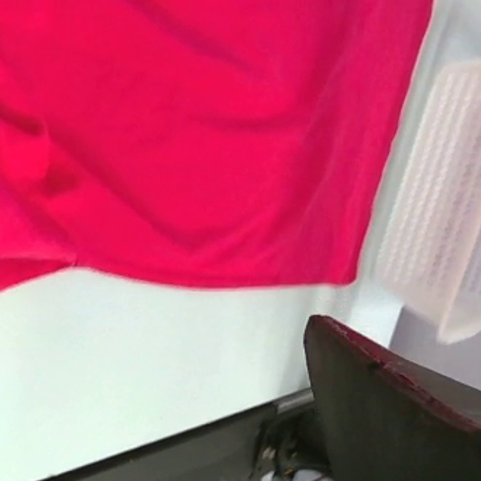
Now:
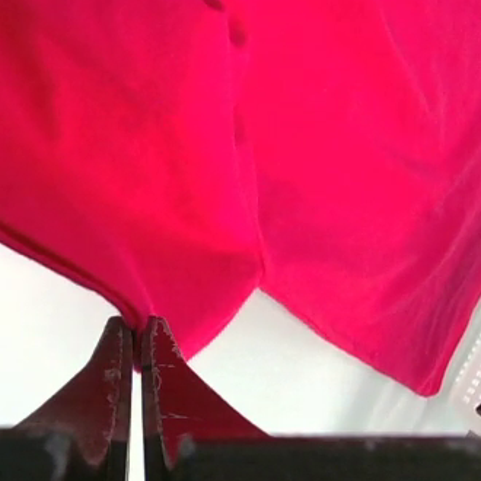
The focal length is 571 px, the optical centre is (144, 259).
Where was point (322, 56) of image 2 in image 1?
[130, 93]
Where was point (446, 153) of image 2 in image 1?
[292, 101]
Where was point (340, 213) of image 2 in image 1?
[197, 194]
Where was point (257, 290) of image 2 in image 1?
[141, 279]
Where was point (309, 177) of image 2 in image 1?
[155, 182]
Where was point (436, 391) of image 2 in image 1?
[354, 277]
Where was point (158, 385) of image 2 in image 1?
on the gripper
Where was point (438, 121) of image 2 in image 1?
[272, 82]
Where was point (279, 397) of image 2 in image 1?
[195, 343]
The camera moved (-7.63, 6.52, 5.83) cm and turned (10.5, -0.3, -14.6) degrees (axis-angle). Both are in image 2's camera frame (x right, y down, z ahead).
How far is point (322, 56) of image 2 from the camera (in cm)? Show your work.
Same point in image 1: (130, 93)
Lens distortion: small
Without the rotation = (130, 93) rotated by (-10.5, 0.3, 14.6) degrees = (161, 203)
Disparity in x = 161 - 322 = -161 px
Pixels from centre = 161 - 144 = 17 px
Depth = (focal length × move right - pixels from centre × move ahead) / disparity = (571 × (-7.63) - 17 × 5.83) / (-161) = (-4356.73 - 99.11) / (-161) = -4455.84 / (-161) = 27.7 cm
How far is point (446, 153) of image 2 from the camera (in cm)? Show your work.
Same point in image 1: (292, 101)
Lens distortion: small
Without the rotation = (292, 101) rotated by (-10.5, 0.3, 14.6) degrees = (312, 249)
Disparity in x = 312 - 446 = -134 px
Pixels from centre = 312 - 144 = 168 px
Depth = (focal length × move right - pixels from centre × move ahead) / disparity = (571 × (-7.63) - 168 × 5.83) / (-134) = (-4356.73 - 979.44) / (-134) = -5336.17 / (-134) = 39.8 cm
